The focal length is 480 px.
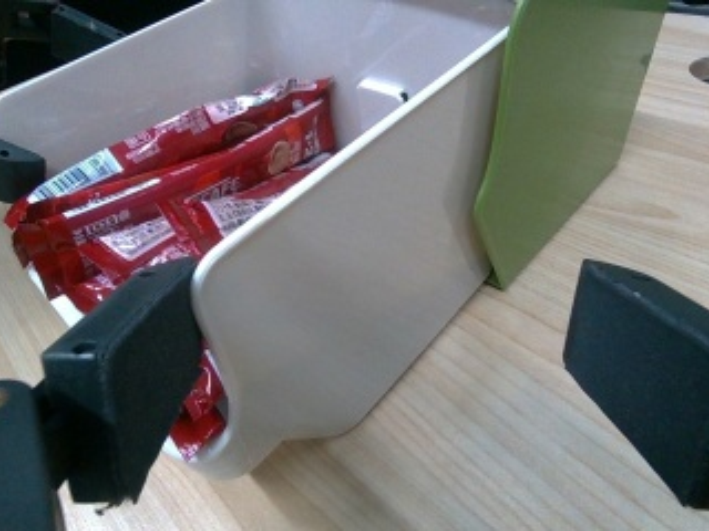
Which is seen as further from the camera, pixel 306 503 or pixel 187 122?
pixel 187 122

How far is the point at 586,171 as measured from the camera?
0.764 ft

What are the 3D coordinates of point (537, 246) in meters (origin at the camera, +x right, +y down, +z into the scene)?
(0.084, -0.009, 0.226)

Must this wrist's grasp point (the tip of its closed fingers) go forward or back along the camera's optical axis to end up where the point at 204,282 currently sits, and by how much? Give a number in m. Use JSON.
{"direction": "back", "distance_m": 0.032}

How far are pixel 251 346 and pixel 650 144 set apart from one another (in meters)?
0.283

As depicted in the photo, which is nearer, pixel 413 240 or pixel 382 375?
pixel 413 240

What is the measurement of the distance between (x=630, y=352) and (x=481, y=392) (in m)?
0.111

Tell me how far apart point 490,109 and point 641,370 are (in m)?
0.094

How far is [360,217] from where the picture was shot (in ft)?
0.350

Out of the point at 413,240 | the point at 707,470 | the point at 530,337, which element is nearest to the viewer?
the point at 707,470

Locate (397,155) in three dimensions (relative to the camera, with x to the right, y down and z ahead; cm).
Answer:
(1.0, -2.5, 10.9)

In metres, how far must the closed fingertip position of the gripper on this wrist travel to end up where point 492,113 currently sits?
0.075

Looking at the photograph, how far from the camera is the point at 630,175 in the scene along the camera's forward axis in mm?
268

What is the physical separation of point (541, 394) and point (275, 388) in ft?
0.373

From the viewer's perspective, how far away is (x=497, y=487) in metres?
0.162

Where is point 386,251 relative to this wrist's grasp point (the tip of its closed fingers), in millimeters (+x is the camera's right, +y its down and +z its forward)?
(4, -10, 17)

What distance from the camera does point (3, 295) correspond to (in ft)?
0.844

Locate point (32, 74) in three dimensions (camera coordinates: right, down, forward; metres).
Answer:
(-0.163, -0.097, 0.235)

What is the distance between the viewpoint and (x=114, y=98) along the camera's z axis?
0.186 meters

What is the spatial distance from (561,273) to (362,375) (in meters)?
0.115

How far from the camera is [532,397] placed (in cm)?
18.4

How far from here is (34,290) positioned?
25.7cm

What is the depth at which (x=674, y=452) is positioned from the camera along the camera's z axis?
72 mm

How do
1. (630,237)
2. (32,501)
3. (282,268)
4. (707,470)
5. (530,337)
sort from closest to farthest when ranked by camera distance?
1. (32,501)
2. (707,470)
3. (282,268)
4. (530,337)
5. (630,237)

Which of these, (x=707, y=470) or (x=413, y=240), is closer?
(x=707, y=470)

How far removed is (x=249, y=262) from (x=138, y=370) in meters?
0.027

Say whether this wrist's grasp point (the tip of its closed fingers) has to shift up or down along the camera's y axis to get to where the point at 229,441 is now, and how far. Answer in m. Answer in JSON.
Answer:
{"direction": "down", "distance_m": 0.034}
